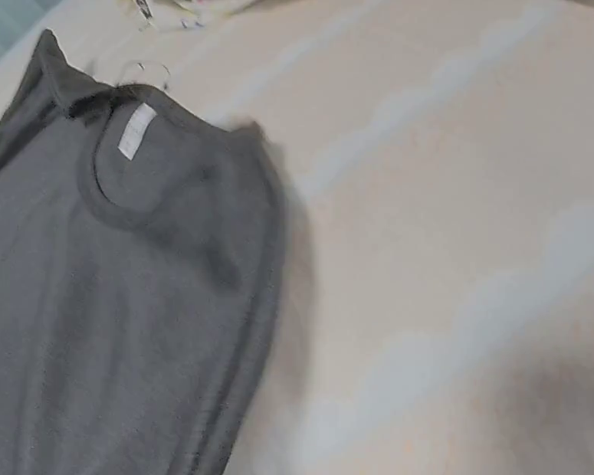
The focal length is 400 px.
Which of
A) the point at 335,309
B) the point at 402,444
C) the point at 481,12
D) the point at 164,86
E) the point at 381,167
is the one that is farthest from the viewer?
the point at 164,86

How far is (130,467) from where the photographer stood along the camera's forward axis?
9.3cm

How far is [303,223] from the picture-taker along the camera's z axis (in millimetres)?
135

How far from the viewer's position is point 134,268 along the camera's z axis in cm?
14.3

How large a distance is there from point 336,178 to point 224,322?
0.063 meters

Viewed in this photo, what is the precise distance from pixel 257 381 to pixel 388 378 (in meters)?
0.034

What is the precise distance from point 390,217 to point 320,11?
15.0 centimetres

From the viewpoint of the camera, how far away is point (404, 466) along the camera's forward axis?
83 mm

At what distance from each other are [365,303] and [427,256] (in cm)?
2.1

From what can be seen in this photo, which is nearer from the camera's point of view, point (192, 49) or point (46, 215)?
point (46, 215)

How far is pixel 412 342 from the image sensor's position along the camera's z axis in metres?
0.100

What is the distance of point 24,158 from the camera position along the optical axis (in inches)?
10.90

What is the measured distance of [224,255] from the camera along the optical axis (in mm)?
129

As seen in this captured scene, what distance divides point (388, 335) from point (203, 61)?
206mm

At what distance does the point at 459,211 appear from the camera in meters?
0.117

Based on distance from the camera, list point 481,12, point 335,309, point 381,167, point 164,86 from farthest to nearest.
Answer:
point 164,86 > point 481,12 > point 381,167 > point 335,309

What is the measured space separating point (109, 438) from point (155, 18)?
1.056ft

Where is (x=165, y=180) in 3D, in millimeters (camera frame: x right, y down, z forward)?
(-56, -26, 169)

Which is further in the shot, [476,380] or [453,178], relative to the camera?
[453,178]

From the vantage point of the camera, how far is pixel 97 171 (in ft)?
0.662

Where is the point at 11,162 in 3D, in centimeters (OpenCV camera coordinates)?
(-24.7, -7.6, 29.1)

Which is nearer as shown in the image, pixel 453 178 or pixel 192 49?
pixel 453 178

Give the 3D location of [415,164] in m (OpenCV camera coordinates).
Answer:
(0.039, -0.023, 0.133)
